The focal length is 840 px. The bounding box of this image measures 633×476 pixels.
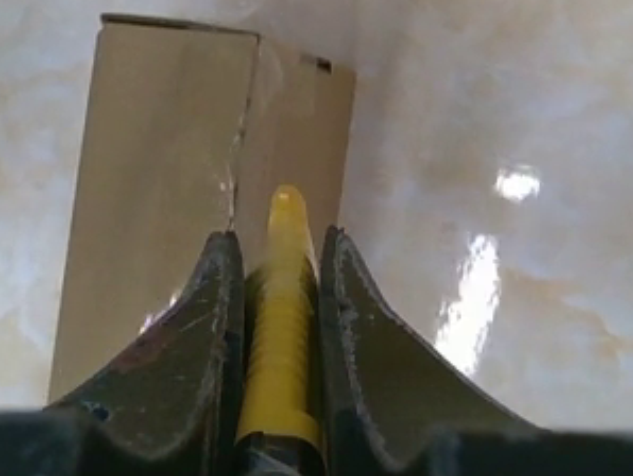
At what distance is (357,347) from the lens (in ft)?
0.341

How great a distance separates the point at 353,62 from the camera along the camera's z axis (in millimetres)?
301

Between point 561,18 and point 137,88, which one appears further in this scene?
point 561,18

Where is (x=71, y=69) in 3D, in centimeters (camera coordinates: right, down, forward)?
(-10.3, -7.1, 34.4)

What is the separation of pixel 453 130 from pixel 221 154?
10.3cm

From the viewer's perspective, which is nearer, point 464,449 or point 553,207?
point 464,449

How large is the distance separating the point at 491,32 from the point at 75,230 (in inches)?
6.04

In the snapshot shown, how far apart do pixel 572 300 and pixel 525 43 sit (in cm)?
8.8

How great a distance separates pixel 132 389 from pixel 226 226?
0.438ft

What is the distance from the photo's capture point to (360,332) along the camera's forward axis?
10.8cm

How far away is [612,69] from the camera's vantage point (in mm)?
271

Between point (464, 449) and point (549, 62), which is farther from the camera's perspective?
point (549, 62)

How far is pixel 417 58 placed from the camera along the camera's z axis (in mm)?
293

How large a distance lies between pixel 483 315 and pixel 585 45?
0.098 m

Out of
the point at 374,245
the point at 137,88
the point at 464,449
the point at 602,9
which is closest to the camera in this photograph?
the point at 464,449

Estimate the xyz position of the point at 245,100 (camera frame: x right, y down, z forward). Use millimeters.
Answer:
(-19, -36, 216)

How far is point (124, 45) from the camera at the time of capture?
22.7 cm

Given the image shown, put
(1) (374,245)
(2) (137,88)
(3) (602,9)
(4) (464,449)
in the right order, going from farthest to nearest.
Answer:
(1) (374,245), (3) (602,9), (2) (137,88), (4) (464,449)

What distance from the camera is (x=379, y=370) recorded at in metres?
0.096

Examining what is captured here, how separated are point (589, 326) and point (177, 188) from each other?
14.5 centimetres

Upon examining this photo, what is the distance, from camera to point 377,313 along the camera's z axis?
0.114 metres

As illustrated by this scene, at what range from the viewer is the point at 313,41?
30.6 cm

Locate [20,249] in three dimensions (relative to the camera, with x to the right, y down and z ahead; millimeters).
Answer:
(-127, 5, 358)
